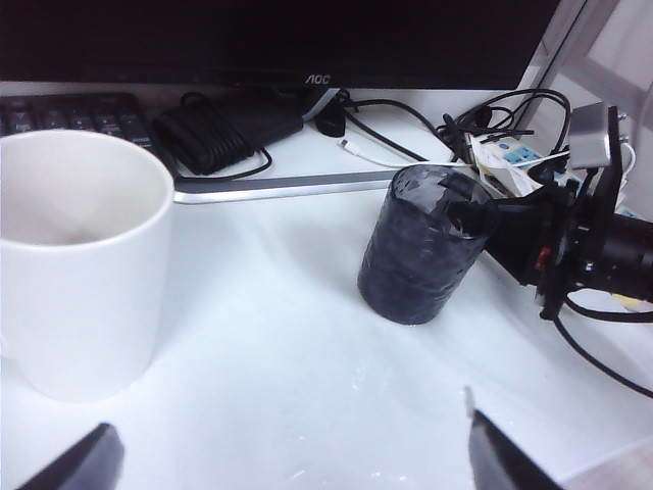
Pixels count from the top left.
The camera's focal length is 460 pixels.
If this photo were rotated 180 degrees, would the monitor end up to the left or right of the white cup?
=> left
To pan the camera from the monitor toward the white cup, which way should it not turn, left or right?
=> right
If the camera focused exactly on the monitor, would the white cup be blurred because it lies behind the focus or in front of the focus?
=> in front of the focus
